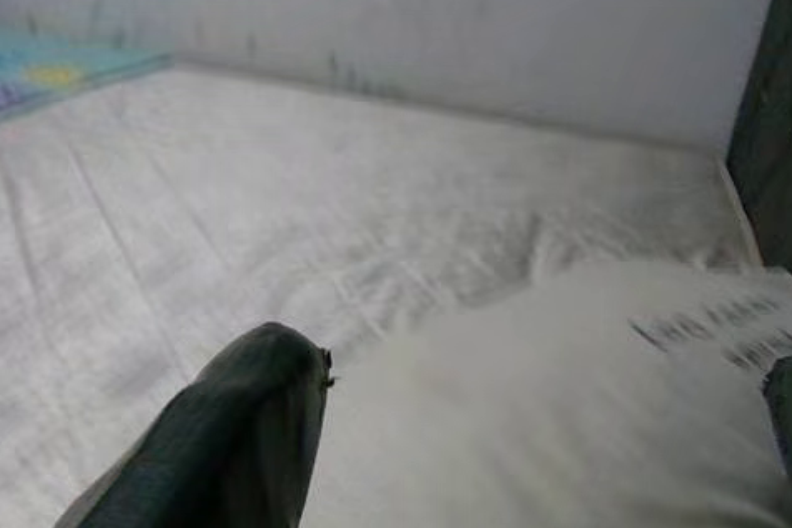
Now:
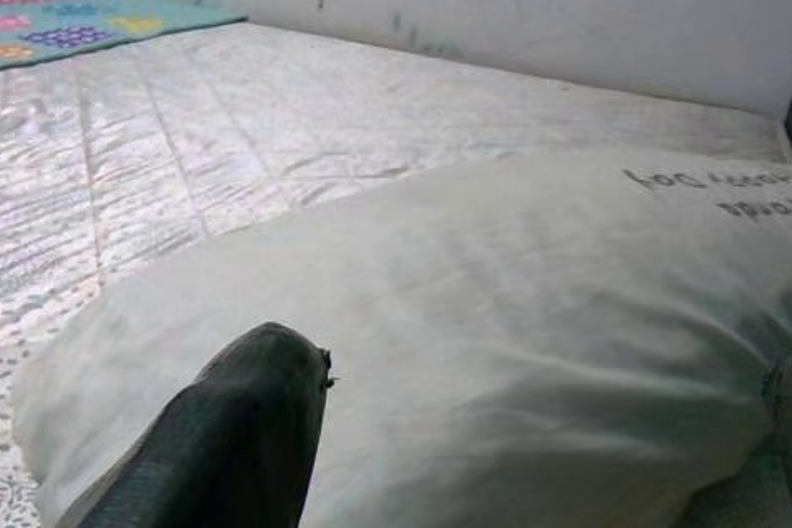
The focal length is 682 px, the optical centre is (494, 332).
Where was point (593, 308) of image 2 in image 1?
[644, 527]
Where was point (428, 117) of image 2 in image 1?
[382, 181]
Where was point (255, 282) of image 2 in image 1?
out of view
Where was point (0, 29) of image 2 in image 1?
out of view
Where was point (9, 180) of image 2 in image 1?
out of view
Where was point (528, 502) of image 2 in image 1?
out of view
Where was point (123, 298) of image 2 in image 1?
out of view
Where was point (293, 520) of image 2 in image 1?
on the gripper
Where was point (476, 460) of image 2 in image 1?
out of view
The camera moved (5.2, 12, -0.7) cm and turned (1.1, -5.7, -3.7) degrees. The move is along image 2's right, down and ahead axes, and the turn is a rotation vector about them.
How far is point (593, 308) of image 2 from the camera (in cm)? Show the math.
Match in image 1: (644, 527)
Lens distortion: small
With the camera's turn undone = (644, 527) rotated by (-1.1, 5.7, 3.7) degrees = (704, 558)
Shift in y = 558 - 308 = 250 px
Pixels from centre = 558 - 332 = 226 px
Depth = (focal length * move down - pixels from centre * move ahead) / shift = (682 * 12 - 226 * (-0.7)) / 250 = (8184 - (-158.2)) / 250 = 8342.2 / 250 = 33.4 cm
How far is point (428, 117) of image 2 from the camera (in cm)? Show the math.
Match in image 1: (382, 181)
Lens distortion: small
With the camera's turn undone = (382, 181) rotated by (-1.1, 5.7, 3.7) degrees = (460, 192)
Shift in y = 192 - 117 = 75 px
Pixels from centre = 192 - 332 = -140 px
Depth = (focal length * move down - pixels from centre * move ahead) / shift = (682 * 12 - (-140) * (-0.7)) / 75 = (8184 - 98) / 75 = 8086 / 75 = 107.8 cm
